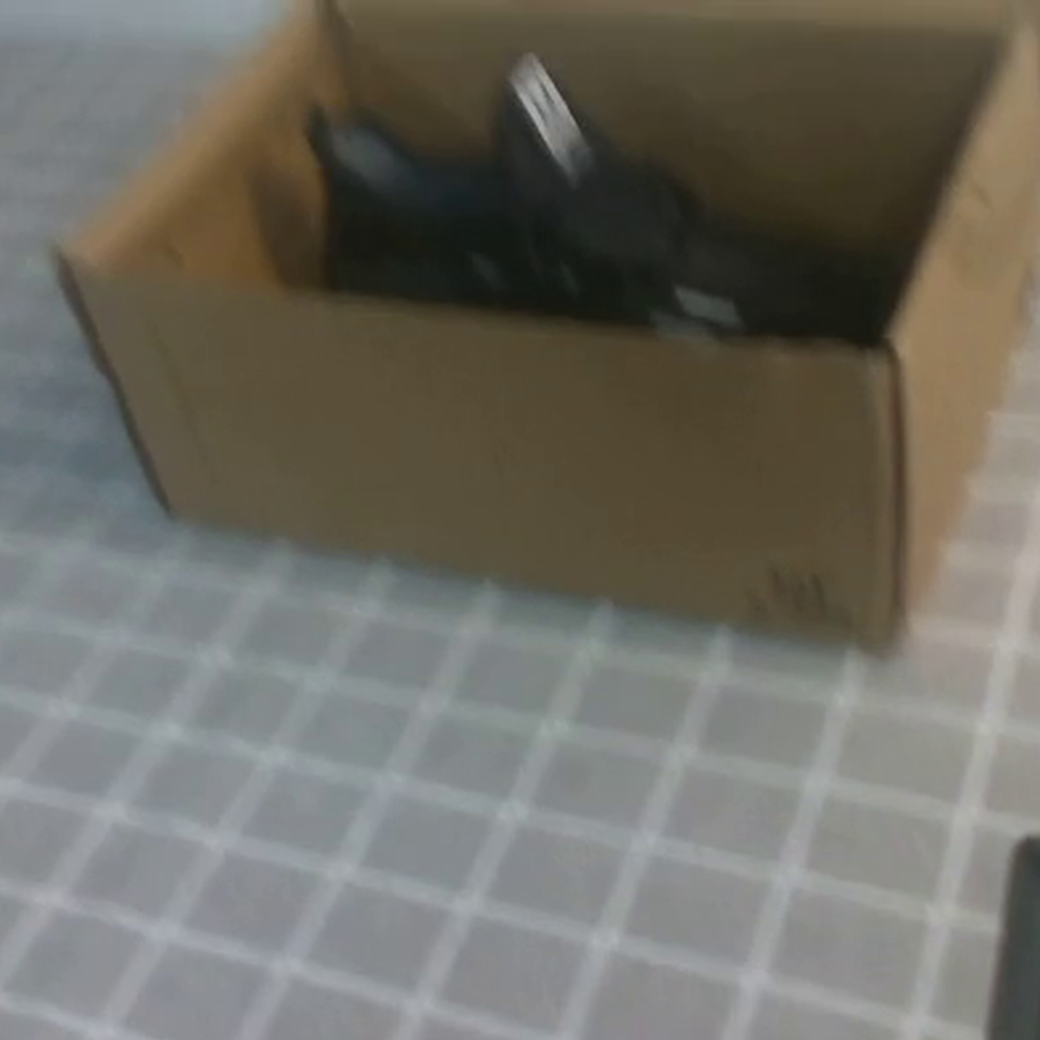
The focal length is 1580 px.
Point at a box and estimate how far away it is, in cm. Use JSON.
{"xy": [772, 487], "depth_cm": 53.0}
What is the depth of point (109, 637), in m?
0.64
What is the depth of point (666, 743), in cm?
55.5
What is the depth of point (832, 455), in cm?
50.9
